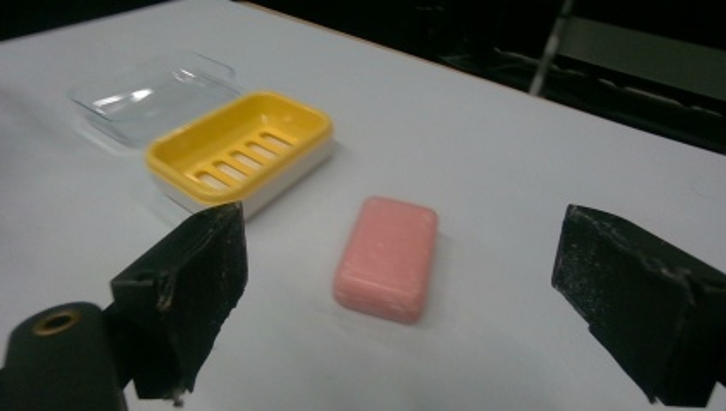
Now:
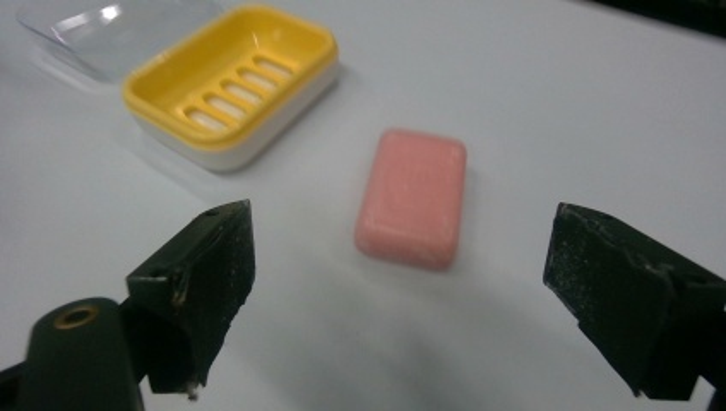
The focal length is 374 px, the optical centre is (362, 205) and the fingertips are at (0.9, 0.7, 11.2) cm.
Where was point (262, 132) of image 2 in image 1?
[261, 193]
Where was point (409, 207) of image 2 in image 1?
[382, 262]
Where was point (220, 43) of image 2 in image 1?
[233, 121]
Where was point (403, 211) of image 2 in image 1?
[377, 265]
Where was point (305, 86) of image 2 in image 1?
[302, 156]
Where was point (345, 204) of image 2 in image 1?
[326, 260]
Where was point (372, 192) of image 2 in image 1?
[350, 248]
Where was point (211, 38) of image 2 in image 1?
[226, 116]
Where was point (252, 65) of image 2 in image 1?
[258, 140]
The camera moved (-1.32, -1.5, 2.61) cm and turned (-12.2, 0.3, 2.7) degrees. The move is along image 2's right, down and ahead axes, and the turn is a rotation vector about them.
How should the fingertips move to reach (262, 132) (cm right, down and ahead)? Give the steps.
In image 1: (261, 193)
Lens distortion: small, but there's too little parallax to triangulate reliably
Depth: about 22.9 cm
Right of the camera = (x - centre x) * depth / focal length = (262 - 362) * 22.9 / 374 = -6.1 cm
Down from the camera = (y - centre y) * depth / focal length = (132 - 205) * 22.9 / 374 = -4.5 cm
From the fingertips = (right, down, depth) - fingertips = (-6.1, -4.5, 22.9) - (0.9, 0.7, 11.2) = (-7.0, -5.2, 11.7) cm
Would the fingertips close on that exact spot? no
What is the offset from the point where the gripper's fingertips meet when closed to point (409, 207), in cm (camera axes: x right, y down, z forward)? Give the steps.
In image 1: (382, 262)
Lens distortion: small
With the camera's turn undone = (382, 262) rotated by (12.2, -0.3, -2.7) degrees = (381, 181)
Disparity in x = 381 - 409 = -28 px
Pixels from centre = 381 - 362 = 19 px
Depth = (focal length * move right - pixels from centre * move ahead) / disparity = (374 * (-1.32) - 19 * 2.61) / (-28) = (-493.68 - 49.59) / (-28) = -543.27 / (-28) = 19.4 cm
Right of the camera = (x - centre x) * depth / focal length = (409 - 362) * 19.4 / 374 = 2.4 cm
Down from the camera = (y - centre y) * depth / focal length = (207 - 205) * 19.4 / 374 = 0.1 cm
From the fingertips = (right, down, depth) - fingertips = (2.4, 0.1, 19.4) - (0.9, 0.7, 11.2) = (1.5, -0.6, 8.2) cm
Would the fingertips close on that exact spot? no
